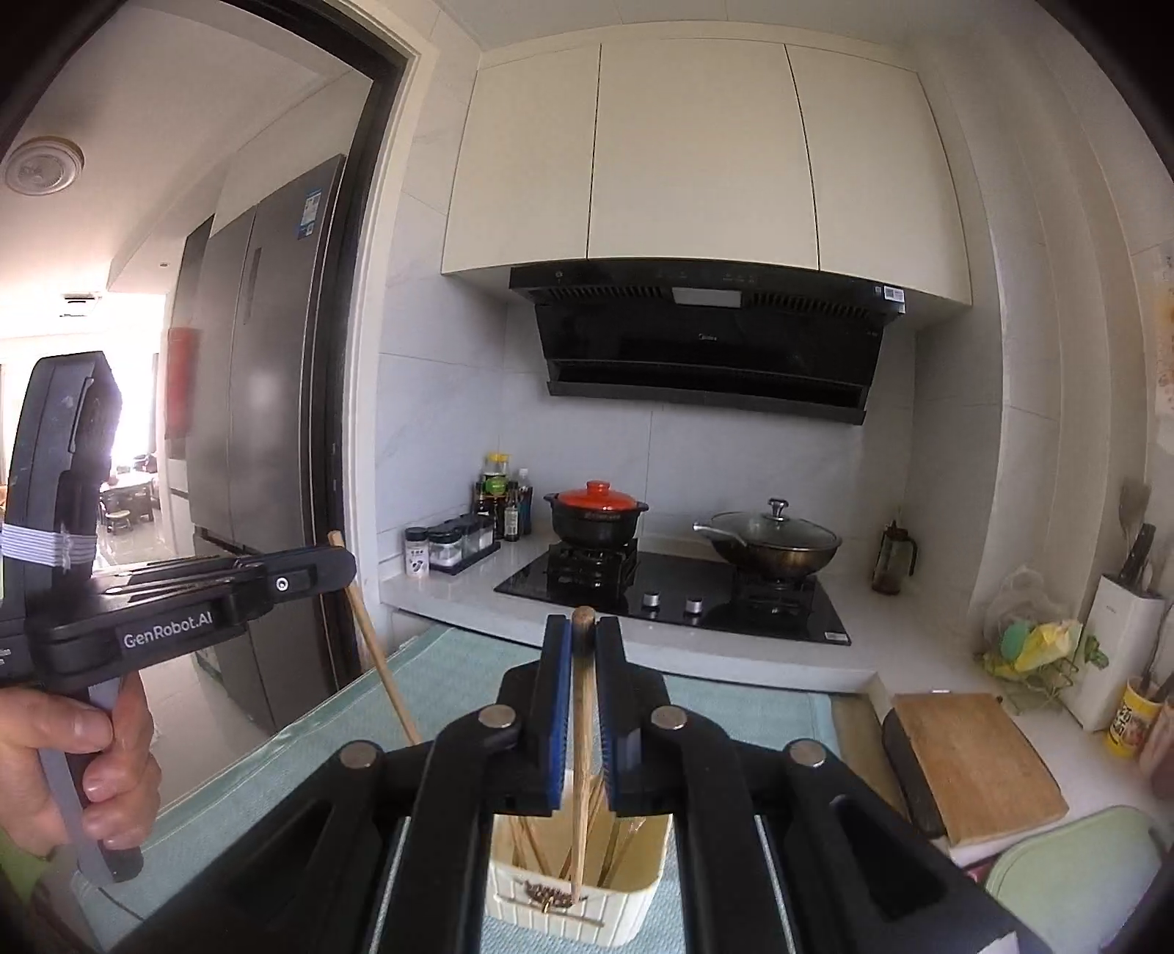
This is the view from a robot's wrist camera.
**need width of the red-lidded pot
Round it.**
22 centimeters

**Measure how far the cream holder seen at (590, 892) and the fridge seen at (257, 456) are from each other. Round it.**
118 centimeters

**Work out how far the cream holder is from the camera's viewpoint. Round it.**
24 centimeters

**how far between the pale green mat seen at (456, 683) and the wok seen at (771, 547)
Round it.**
64 centimeters

**How far away does the red-lidded pot sit from the point where this was shot? Round it.**
100 centimeters

**between the pale green mat and the fridge which is further from camera**
the fridge

